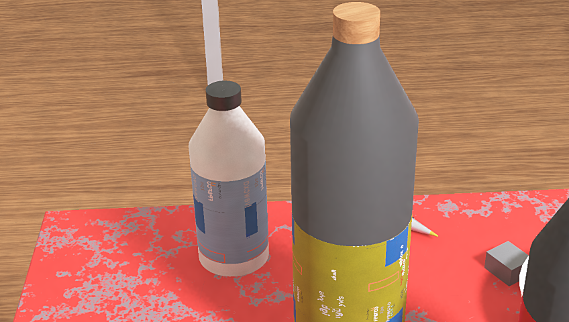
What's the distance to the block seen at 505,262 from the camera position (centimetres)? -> 82.3
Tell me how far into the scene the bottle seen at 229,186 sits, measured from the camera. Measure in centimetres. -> 78.9
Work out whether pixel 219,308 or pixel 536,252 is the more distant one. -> pixel 219,308
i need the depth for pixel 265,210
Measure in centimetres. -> 83.2
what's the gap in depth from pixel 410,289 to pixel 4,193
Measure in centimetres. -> 143.0
